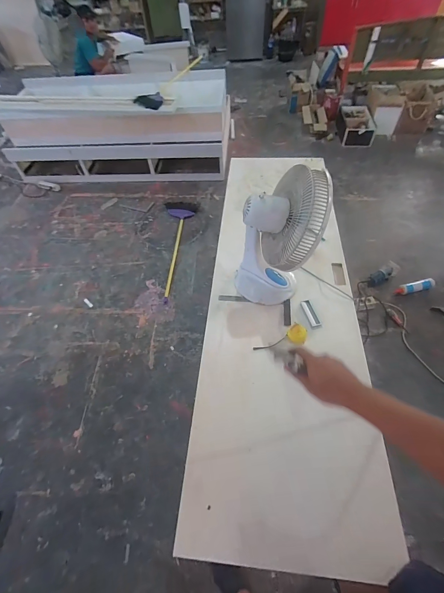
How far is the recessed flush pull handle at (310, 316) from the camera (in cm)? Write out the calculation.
Edges: (303, 300), (317, 328)
True span ≈ 12.7 cm
Apparent span = √((317 − 303)² + (328 − 300)²) = 31 px
Focal length ≈ 280 px
Depth = focal length × true span ÷ apparent span = 280 × 12.7 ÷ 31 = 114.7 cm
